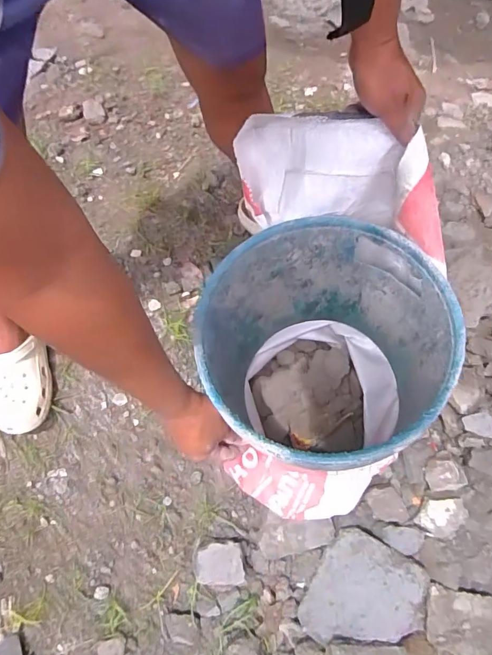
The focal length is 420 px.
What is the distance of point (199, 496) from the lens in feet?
2.828

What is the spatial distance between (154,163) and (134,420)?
2.244ft

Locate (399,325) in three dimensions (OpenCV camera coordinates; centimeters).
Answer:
(23.3, -0.3, 63.0)

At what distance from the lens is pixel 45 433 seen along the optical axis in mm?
878

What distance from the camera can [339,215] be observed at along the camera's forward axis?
1.825ft

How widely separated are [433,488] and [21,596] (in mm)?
823

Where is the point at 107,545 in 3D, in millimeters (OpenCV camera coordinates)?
(-273, 429, 842)

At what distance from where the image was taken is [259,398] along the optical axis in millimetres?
778

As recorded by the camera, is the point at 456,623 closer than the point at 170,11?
No

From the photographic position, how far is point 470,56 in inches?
60.59

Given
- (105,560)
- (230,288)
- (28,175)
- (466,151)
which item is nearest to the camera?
(28,175)

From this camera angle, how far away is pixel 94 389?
0.915 metres

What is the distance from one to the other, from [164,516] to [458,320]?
67.7 centimetres

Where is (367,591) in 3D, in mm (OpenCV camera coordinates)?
(218, 473, 763)

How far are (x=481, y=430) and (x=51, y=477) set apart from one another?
2.809ft

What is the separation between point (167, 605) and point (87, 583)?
16.0cm

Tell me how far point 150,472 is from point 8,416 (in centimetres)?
30.4

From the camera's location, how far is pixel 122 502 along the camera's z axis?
2.812 ft

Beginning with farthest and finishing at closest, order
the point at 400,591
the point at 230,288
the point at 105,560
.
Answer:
the point at 105,560 → the point at 400,591 → the point at 230,288

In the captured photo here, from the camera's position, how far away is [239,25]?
0.527 meters

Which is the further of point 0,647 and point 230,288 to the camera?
point 0,647

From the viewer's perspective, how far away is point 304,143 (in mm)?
520
